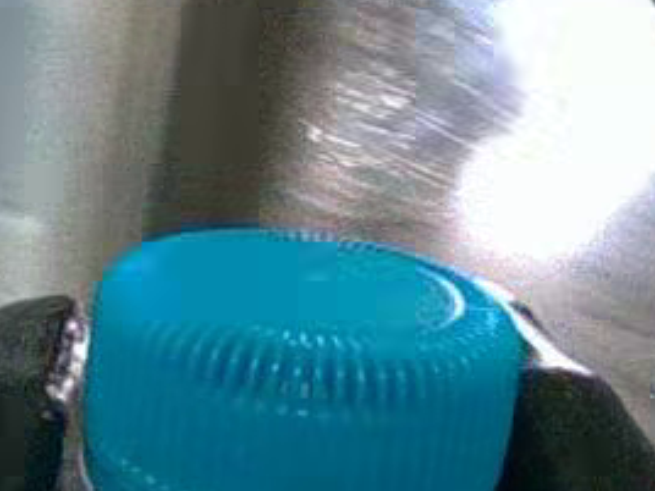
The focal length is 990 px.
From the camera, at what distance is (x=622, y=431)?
7.4 cm

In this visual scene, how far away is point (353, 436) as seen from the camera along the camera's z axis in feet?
0.21

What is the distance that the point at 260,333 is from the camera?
0.210 feet

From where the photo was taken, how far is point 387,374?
0.06 metres

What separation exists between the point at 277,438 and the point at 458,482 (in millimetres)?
14

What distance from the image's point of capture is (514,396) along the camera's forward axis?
0.241 feet

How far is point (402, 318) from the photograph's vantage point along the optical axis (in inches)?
2.72

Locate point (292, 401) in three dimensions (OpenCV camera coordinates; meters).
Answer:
(-0.002, 0.010, 0.062)

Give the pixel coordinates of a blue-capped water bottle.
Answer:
(296, 404)

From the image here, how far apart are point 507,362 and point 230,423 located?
0.78 inches

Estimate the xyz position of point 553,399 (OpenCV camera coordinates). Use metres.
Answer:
(0.016, 0.011, 0.075)

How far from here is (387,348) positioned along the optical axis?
6.4cm

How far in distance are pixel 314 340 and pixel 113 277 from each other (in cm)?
1.9

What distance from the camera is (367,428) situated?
0.206ft
